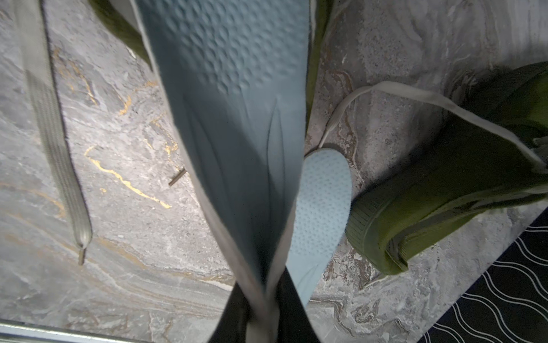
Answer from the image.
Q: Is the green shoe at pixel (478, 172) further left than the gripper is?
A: nope
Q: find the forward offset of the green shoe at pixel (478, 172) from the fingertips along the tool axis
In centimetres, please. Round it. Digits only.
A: 7
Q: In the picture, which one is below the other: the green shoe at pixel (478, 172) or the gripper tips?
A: the gripper tips
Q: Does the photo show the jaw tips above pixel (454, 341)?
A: yep
